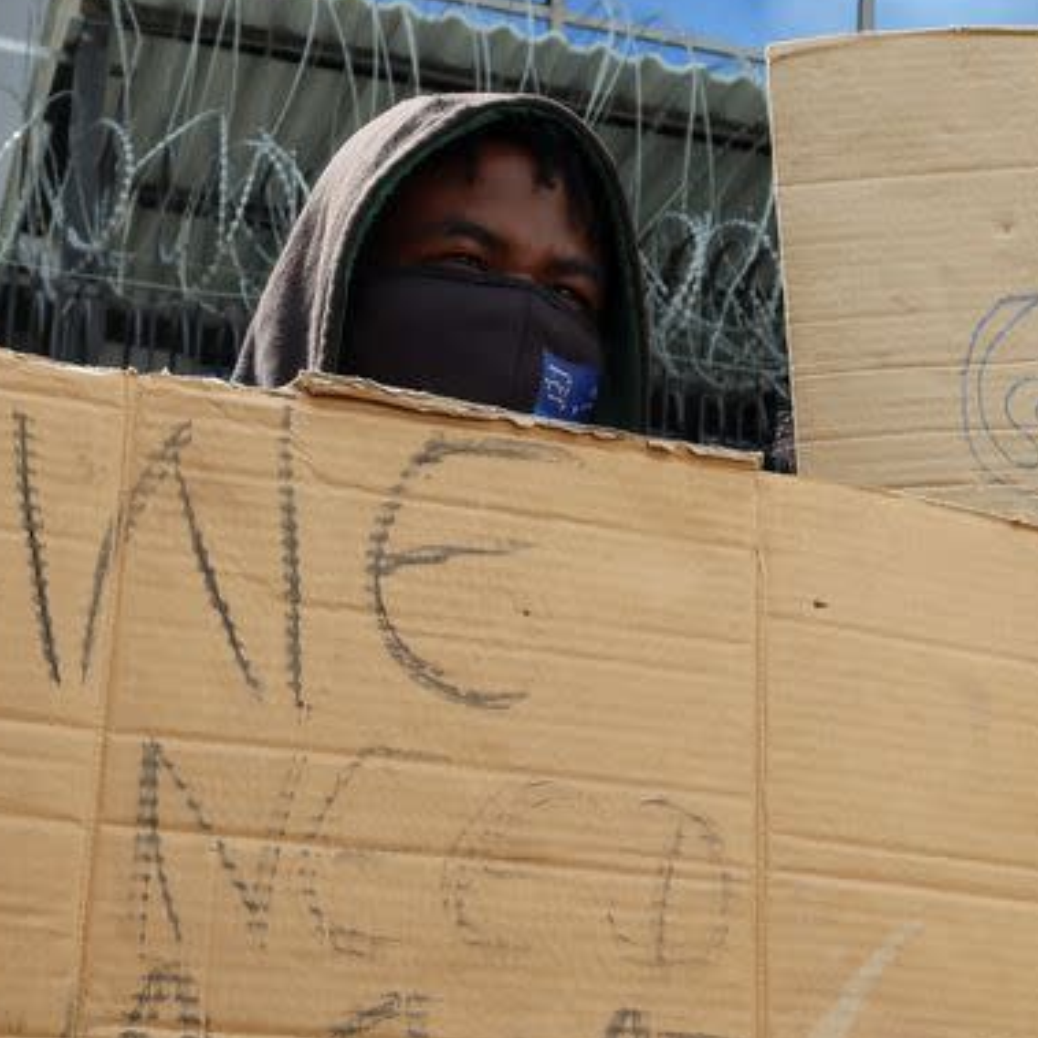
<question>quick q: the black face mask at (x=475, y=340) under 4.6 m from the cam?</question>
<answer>Yes</answer>
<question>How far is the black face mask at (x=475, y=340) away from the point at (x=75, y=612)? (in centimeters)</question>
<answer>42.7 cm</answer>
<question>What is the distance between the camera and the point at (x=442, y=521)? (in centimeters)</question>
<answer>159.7 cm</answer>
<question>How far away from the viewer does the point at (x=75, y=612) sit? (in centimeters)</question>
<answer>153.8 cm</answer>
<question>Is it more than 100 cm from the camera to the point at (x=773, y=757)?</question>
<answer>Yes</answer>
